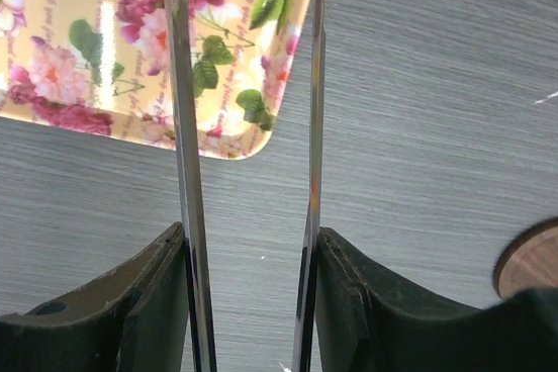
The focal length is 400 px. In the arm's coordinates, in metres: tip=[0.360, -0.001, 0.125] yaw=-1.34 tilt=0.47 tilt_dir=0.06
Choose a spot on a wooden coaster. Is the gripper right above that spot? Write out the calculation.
Wooden coaster: pixel (546, 257)
Where the gripper would land: (241, 149)
Gap right in the picture ~ 0.237 m
Gap up in the picture ~ -0.099 m
Picture right, in the arm's axes = (cos(yaw), sin(yaw)) = (cos(-1.34), sin(-1.34)) = (0.229, -0.973)
Picture up, in the arm's axes = (-sin(yaw), cos(yaw)) = (0.973, 0.229)
Move = gap right * picture right + gap up * picture up = 0.237 * (0.229, -0.973) + (-0.099) * (0.973, 0.229) = (-0.042, -0.253) m
Target = tip + move = (0.360, -0.001) + (-0.042, -0.253) = (0.318, -0.254) m
Distance to move = sqrt((-0.042)**2 + (-0.253)**2) = 0.256 m
Lined up (within 0.02 m)? 0.256 >= 0.02, so no
